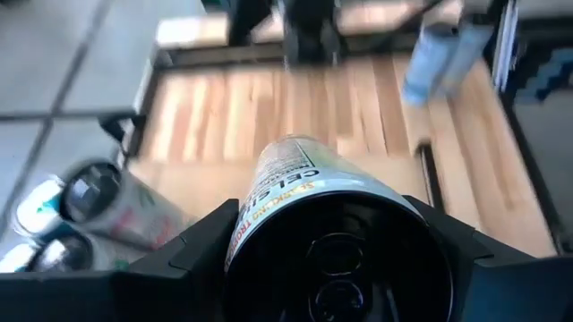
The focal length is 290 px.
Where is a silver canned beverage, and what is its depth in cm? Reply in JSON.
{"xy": [78, 251], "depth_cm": 20.5}
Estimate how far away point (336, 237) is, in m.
0.071
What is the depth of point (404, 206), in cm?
6.8
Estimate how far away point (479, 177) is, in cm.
49.7
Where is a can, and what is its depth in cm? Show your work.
Pixel: (110, 206)
Edges: (114, 238), (134, 177)
Size in the image = sqrt((134 - 114)**2 + (238 - 177)**2) = 64 px
True size ~ 4.8 cm
Distance from the camera = focal length * true size / size in the image = 290 * 4.8 / 64 = 21.8 cm
